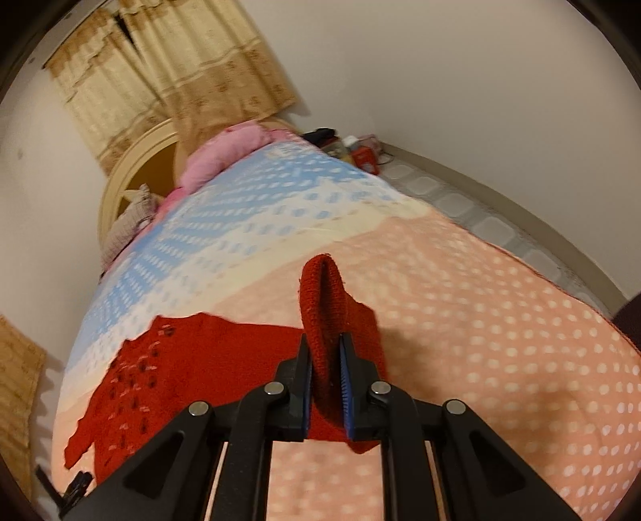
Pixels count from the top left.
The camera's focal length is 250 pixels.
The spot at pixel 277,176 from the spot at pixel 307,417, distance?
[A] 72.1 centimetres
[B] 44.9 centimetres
A
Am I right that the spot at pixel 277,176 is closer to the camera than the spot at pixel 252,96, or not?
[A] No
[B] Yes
B
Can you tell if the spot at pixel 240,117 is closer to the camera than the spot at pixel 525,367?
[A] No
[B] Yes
A
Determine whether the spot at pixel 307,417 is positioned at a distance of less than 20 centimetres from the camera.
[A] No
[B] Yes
B
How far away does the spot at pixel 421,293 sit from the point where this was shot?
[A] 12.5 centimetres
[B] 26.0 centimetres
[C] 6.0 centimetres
B
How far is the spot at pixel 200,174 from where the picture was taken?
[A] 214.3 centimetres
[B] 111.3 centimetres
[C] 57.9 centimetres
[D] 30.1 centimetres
B
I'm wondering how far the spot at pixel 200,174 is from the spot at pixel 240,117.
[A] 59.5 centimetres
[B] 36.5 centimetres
A
